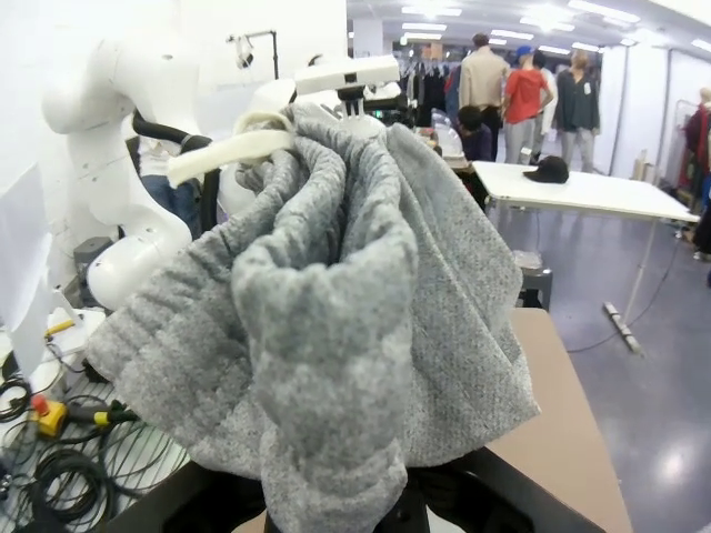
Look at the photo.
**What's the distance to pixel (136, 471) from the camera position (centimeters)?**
65.8 centimeters

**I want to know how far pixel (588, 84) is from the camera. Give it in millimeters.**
3485 millimeters

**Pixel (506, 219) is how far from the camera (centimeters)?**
377.5 centimeters

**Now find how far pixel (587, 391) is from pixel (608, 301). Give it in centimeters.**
99.3 centimeters

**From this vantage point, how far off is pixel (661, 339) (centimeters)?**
202.1 centimeters

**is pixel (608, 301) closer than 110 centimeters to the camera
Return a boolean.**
False

